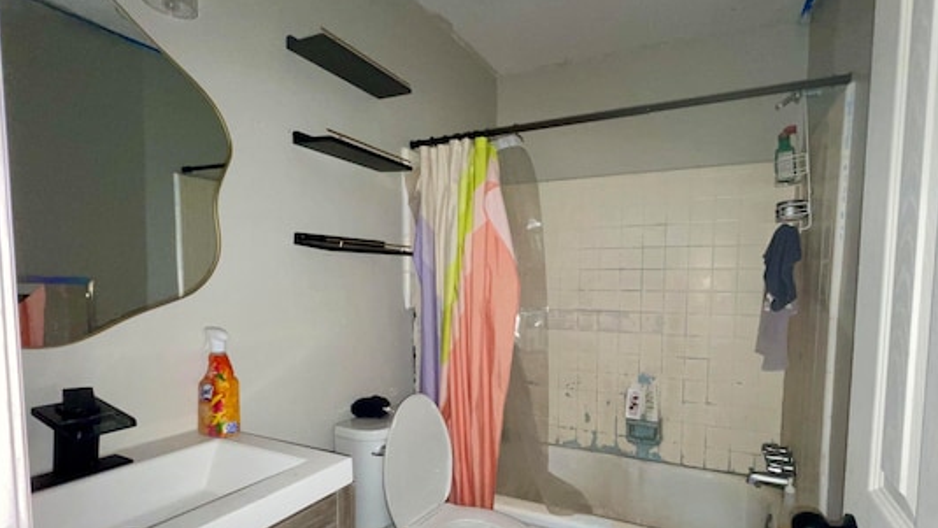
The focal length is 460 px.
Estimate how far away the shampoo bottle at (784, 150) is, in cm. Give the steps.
Endpoints: (785, 127), (785, 183)
Actual size ≈ 22.3 cm
Size in the image = 183 − 127 = 56 px
Distance from the camera = focal length × actual size ÷ size in the image = 460 × 22.3 ÷ 56 = 183.2 cm
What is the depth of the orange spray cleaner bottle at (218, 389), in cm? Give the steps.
Endpoints: (219, 327), (218, 438)
Actual size ≈ 28.2 cm
Size in the image = √((219 − 218)² + (438 − 327)²) = 111 px
Distance from the camera = focal length × actual size ÷ size in the image = 460 × 28.2 ÷ 111 = 116.9 cm
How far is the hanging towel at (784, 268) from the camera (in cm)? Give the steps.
Endpoints: (782, 223), (782, 309)
Actual size ≈ 33.1 cm
Size in the image = 309 − 223 = 86 px
Distance from the camera = focal length × actual size ÷ size in the image = 460 × 33.1 ÷ 86 = 177.0 cm
